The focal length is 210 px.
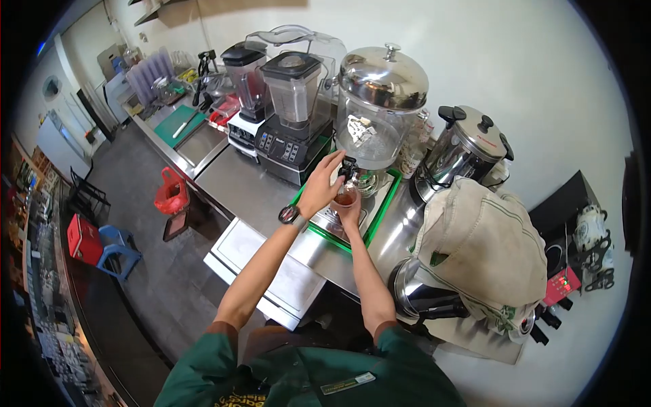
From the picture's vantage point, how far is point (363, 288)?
0.46 meters

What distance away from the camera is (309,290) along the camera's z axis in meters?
0.68

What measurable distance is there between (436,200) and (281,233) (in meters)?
0.31

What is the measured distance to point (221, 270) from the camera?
0.70 m

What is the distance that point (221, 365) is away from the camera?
0.642 feet

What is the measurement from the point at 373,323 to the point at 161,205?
4.670 ft

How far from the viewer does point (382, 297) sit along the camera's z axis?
0.42m

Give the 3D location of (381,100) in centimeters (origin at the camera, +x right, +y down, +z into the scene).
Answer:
(13.5, -23.1, 40.9)

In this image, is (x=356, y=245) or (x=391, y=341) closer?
(x=391, y=341)

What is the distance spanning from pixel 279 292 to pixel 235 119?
0.70 meters

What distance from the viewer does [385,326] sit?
35.4 centimetres

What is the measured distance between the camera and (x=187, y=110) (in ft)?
3.44

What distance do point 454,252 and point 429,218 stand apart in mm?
82

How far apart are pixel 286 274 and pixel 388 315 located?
0.42 m

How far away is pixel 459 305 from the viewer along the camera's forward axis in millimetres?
302

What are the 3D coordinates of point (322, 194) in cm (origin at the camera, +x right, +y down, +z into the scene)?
(0.2, -1.9, 43.2)

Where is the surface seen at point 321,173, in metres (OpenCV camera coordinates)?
(-0.001, -0.066, 0.440)

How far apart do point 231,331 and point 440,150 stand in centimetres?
76.5

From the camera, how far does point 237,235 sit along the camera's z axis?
761 millimetres
